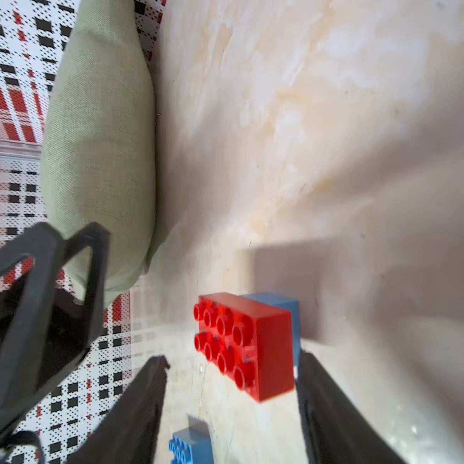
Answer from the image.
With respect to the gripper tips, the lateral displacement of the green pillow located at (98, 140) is 155 millimeters to the left.
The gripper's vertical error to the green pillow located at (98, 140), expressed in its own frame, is 37 millimeters up.
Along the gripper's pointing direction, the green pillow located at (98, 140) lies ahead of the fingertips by 253 millimeters.
